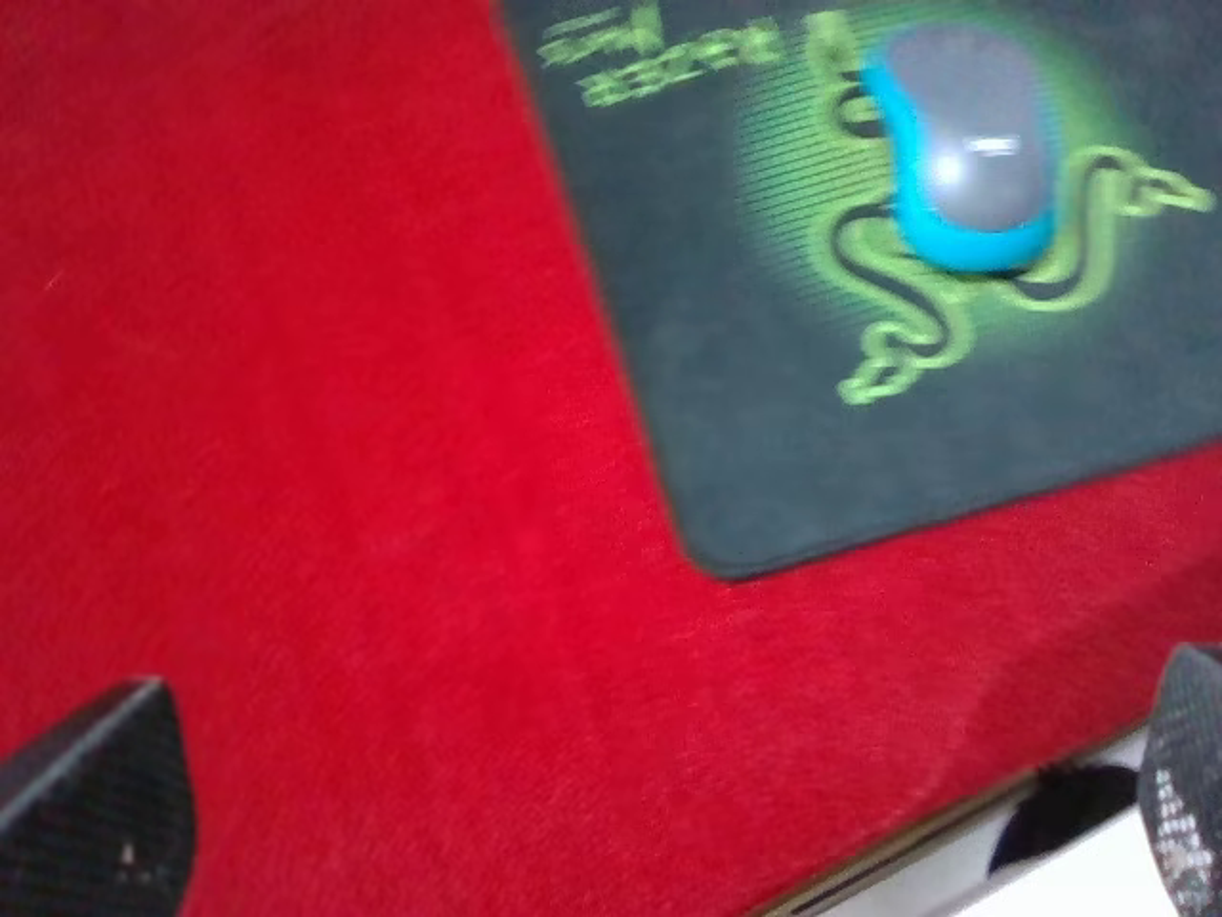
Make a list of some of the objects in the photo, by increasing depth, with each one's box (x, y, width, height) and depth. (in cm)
blue and gray mouse: [863, 23, 195, 250], 38.2 cm
black mouse pad: [506, 0, 716, 577], 39.0 cm

